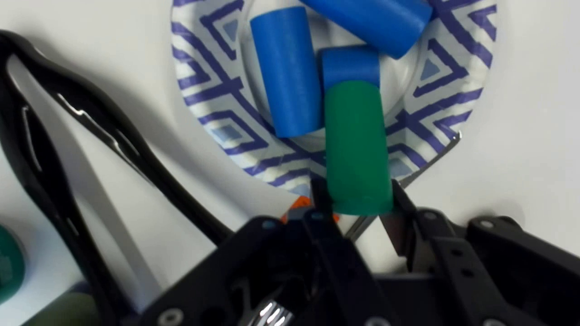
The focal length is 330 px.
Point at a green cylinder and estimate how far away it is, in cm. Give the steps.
Pixel: (357, 155)
Edge pixels: (326, 152), (386, 145)
Span in pixels = √((386 - 326)² + (152 - 145)²) = 60 px
True span ≈ 2.8 cm
Depth = focal length × true span / span in pixels = 330 × 2.8 / 60 = 15.4 cm
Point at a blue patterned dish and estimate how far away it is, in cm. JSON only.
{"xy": [426, 117], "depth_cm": 17.4}
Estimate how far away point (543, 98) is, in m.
0.19
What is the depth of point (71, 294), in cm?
20.7
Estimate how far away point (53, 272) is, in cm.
21.8
